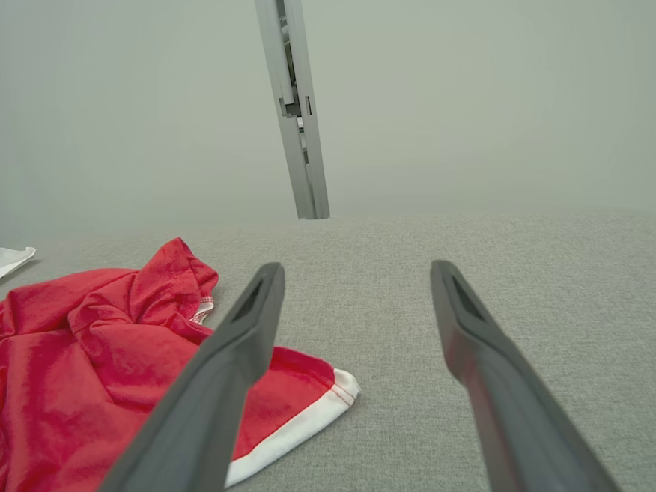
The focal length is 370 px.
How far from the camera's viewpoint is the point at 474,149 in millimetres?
712

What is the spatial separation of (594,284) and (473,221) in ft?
0.519

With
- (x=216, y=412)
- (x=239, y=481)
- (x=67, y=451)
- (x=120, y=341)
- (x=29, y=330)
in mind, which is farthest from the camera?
(x=29, y=330)

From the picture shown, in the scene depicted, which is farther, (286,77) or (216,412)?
(286,77)

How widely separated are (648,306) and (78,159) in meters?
1.052

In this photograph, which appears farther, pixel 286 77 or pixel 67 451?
pixel 286 77

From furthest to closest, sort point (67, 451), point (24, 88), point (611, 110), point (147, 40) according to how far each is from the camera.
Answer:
point (24, 88), point (147, 40), point (611, 110), point (67, 451)

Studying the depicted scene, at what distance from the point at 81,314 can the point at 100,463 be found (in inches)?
4.80

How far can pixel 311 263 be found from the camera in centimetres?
40.1

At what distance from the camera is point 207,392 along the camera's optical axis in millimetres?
68

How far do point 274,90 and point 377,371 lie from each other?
0.624 meters

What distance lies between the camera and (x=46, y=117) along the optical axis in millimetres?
832

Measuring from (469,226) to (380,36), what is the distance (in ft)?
1.364

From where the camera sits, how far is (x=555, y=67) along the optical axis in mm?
620

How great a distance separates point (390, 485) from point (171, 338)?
0.170m

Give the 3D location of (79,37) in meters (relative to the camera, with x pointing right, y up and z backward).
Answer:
(-0.495, 0.415, -0.735)

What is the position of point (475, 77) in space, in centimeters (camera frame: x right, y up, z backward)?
(26.8, 30.5, -65.2)

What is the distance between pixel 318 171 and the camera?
79.2 cm

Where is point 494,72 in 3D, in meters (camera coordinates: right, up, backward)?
(0.299, 0.311, -0.642)

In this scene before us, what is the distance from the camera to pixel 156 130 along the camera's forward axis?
80.5cm

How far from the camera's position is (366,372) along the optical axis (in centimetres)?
26.5

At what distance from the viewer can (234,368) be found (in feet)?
0.250

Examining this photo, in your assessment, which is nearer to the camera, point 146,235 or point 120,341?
point 120,341
